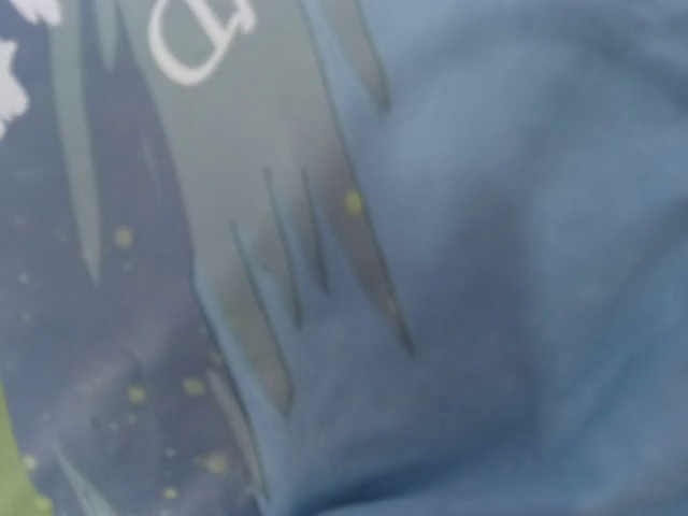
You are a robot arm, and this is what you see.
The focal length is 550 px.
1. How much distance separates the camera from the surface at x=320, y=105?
8.9 cm.
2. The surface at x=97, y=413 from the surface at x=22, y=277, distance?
2.7 cm.
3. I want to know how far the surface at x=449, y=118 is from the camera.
9.1 cm.
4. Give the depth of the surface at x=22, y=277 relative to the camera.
8.7 cm.
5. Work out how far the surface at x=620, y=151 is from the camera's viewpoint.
9.4 cm.
